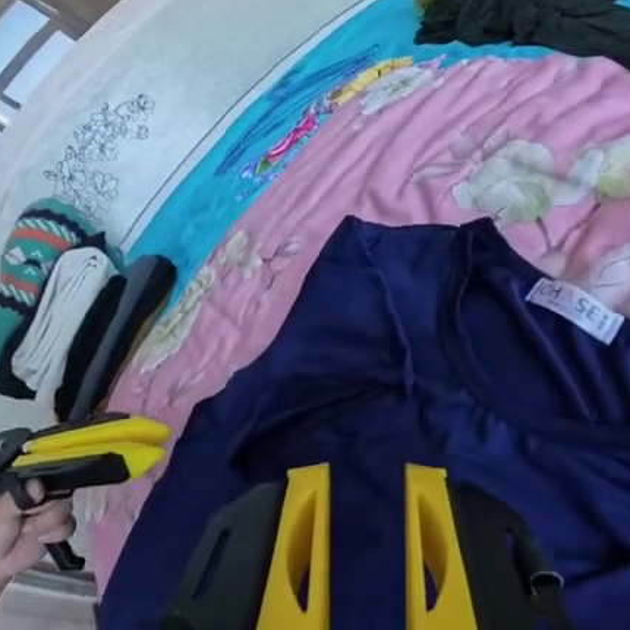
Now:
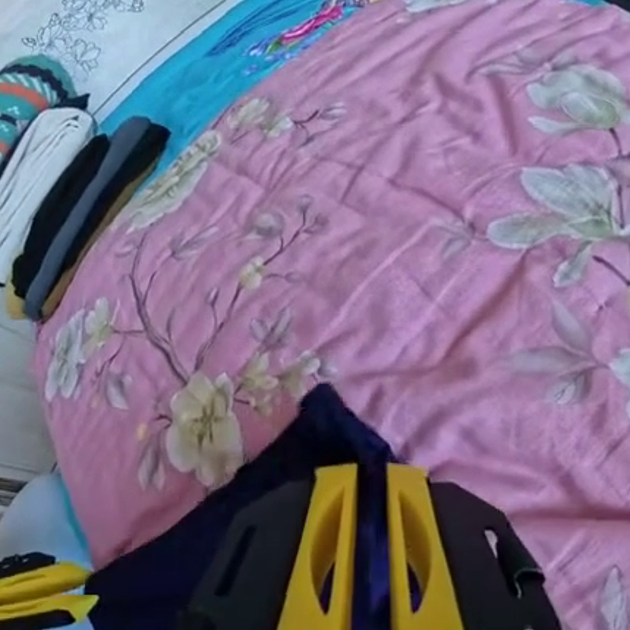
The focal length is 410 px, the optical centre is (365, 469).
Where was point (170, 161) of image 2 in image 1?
[177, 297]
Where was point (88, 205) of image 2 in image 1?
[112, 342]
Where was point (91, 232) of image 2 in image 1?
[117, 366]
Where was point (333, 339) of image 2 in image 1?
hidden
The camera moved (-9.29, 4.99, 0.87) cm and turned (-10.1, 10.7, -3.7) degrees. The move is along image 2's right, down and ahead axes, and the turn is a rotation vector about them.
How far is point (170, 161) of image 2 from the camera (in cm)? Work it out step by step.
Same point in image 1: (177, 297)
Lens distortion: too large to triangulate
Depth ≈ 44.3 cm
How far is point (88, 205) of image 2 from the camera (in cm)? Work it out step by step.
Same point in image 1: (112, 342)
Lens distortion: too large to triangulate
Depth ≈ 42.9 cm
